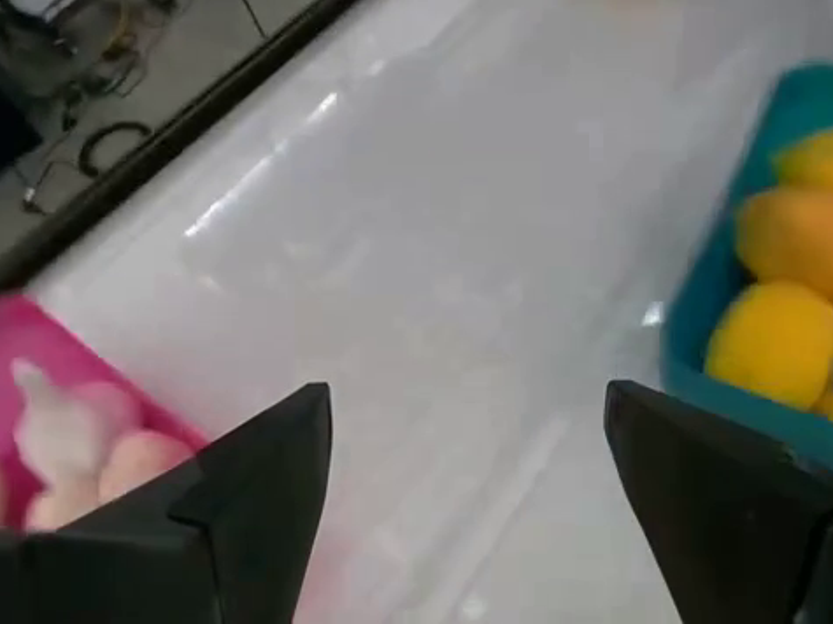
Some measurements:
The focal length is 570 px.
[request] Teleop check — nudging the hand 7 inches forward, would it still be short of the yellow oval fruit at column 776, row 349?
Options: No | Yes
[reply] No
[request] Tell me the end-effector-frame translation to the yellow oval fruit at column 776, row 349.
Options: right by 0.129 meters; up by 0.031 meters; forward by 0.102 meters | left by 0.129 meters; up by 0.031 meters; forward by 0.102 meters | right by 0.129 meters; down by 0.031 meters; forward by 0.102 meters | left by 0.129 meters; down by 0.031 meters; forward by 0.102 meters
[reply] right by 0.129 meters; down by 0.031 meters; forward by 0.102 meters
